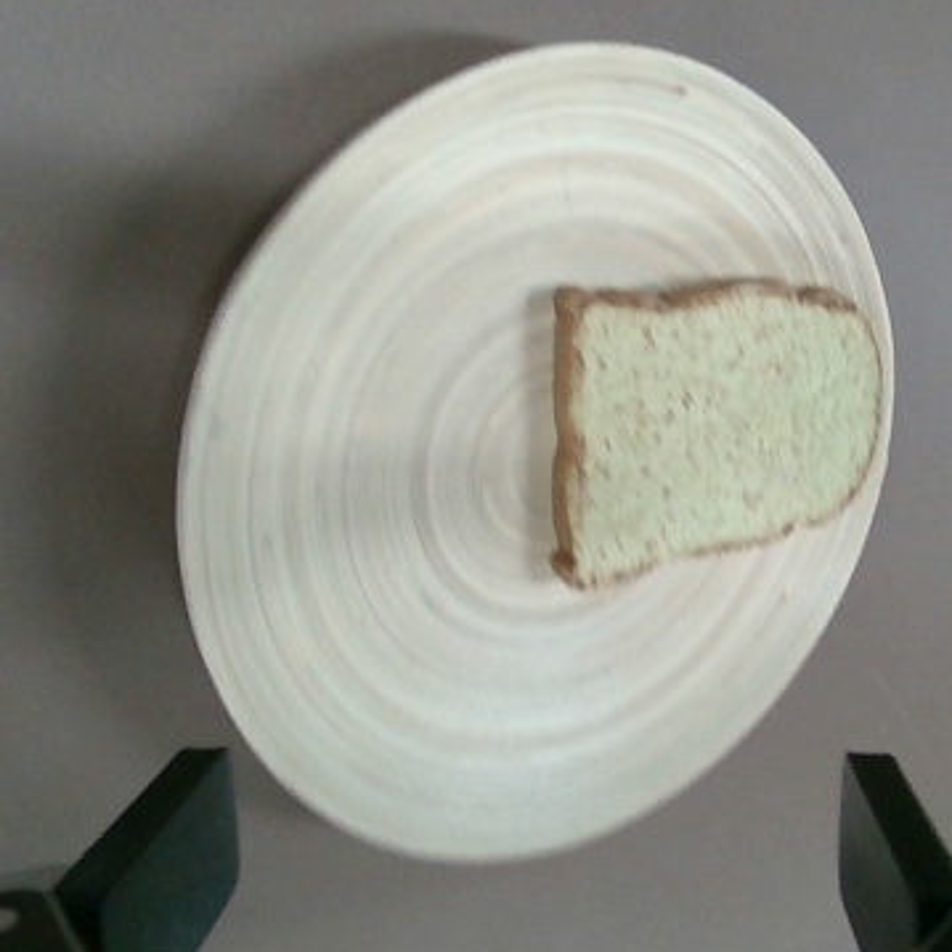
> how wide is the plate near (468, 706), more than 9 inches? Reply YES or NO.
YES.
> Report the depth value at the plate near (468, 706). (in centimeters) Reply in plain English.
The plate near (468, 706) appears at a camera distance of 39.7 centimeters.
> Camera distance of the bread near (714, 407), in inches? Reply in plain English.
The camera is separated from the bread near (714, 407) by 16.1 inches.
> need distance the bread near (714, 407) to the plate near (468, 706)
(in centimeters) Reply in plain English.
The 3D distance between the bread near (714, 407) and the plate near (468, 706) comes to 15.1 centimeters.
